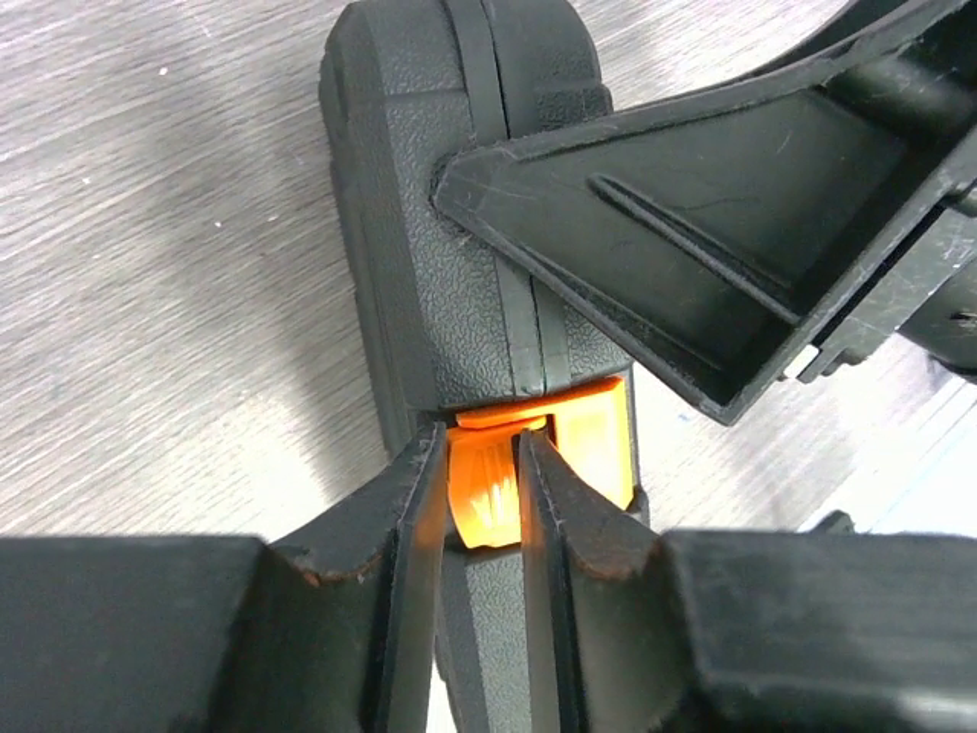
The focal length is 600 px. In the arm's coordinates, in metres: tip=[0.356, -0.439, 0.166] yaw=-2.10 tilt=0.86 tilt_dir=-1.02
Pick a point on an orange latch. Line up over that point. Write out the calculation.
Orange latch: at (585, 419)
Spot straight below the gripper: (477, 436)
Gap right in the picture ≈ 0.029 m
Gap up in the picture ≈ 0.003 m
Picture right, in the arm's axes = (cos(yaw), sin(yaw)) = (cos(-2.10), sin(-2.10)) = (-0.505, -0.863)
Picture up, in the arm's axes = (-sin(yaw), cos(yaw)) = (0.863, -0.505)
Move = gap right * picture right + gap up * picture up = 0.029 * (-0.505, -0.863) + 0.003 * (0.863, -0.505) = (-0.012, -0.027) m
New position = tip + move = (0.356, -0.439) + (-0.012, -0.027) = (0.344, -0.466) m
Length of the move = sqrt((-0.012)^2 + (-0.027)^2) = 0.030 m
Lined up before the move (within 0.02 m)? 0.030 >= 0.02, so no
